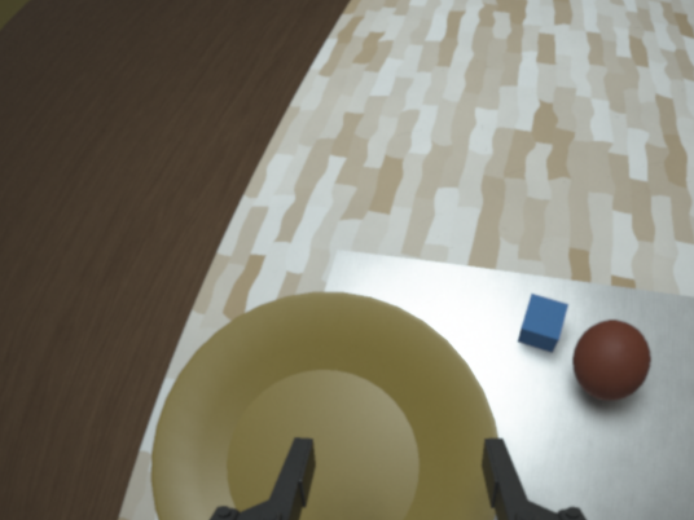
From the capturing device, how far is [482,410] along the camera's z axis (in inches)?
8.77

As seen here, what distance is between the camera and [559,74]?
0.358 meters

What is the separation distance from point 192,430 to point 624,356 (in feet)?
0.785

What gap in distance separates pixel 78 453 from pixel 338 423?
44.04 inches

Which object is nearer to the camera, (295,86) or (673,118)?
(673,118)

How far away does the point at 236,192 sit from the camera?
1328 mm

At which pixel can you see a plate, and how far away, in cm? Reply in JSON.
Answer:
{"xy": [361, 422], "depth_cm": 25.1}

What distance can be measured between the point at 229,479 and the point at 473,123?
30.1cm

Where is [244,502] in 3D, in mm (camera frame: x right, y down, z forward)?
(-60, 136, 242)

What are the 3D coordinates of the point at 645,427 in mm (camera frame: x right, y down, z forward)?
(161, 92, 213)

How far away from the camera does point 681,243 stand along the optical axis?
260 millimetres

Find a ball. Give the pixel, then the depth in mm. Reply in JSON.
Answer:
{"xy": [611, 360], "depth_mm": 199}

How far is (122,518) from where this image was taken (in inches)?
10.09

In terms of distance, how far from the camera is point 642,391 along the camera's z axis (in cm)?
22.3

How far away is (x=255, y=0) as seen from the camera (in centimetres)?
194.1

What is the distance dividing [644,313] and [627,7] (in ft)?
1.172

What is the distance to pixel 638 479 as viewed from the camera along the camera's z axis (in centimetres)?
20.0

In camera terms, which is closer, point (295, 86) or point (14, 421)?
point (14, 421)

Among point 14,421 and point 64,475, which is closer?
point 64,475

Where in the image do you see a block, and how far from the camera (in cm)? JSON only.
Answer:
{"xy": [543, 322], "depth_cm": 23.6}
